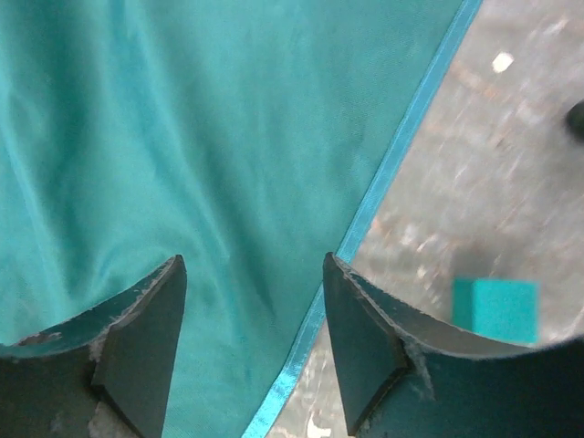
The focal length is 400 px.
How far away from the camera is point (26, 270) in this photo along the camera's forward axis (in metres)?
0.196

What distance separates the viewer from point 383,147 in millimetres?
202

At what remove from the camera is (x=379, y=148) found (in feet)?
0.662

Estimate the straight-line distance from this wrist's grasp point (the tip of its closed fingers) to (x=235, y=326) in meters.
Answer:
0.060

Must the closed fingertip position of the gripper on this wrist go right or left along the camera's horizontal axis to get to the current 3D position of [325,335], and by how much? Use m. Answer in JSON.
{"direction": "right", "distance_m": 0.030}

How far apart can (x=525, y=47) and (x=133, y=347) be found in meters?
0.223

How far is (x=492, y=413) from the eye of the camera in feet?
0.165

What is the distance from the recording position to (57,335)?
0.073 meters

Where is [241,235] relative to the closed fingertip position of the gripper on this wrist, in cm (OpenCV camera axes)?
(-1.1, -0.9, 4.8)

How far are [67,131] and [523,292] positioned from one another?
0.227 m

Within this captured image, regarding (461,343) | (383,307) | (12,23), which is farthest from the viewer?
(12,23)

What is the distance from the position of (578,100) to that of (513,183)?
0.168 feet

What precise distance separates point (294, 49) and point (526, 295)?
15.4 centimetres

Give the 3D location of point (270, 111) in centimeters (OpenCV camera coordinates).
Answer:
(-1.1, -5.5, 20.2)

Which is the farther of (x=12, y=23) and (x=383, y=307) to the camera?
(x=12, y=23)

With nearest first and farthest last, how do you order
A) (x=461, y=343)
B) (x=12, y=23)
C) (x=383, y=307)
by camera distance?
(x=461, y=343), (x=383, y=307), (x=12, y=23)

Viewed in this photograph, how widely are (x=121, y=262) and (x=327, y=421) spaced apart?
0.128 meters

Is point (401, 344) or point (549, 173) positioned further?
point (549, 173)

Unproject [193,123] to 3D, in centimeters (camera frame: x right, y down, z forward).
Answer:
(-4.9, -4.8, 19.4)

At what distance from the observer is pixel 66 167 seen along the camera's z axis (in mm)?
196

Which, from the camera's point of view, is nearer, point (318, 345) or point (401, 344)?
point (401, 344)

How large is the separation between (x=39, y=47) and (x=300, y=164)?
150mm

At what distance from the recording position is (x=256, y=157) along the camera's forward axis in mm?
201

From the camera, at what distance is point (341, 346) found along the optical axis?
117 mm

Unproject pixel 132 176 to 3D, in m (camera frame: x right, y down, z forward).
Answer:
(-0.082, -0.022, 0.197)

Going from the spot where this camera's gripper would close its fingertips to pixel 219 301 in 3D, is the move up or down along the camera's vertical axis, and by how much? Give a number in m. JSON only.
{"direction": "down", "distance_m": 0.024}

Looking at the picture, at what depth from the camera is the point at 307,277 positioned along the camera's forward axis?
196mm
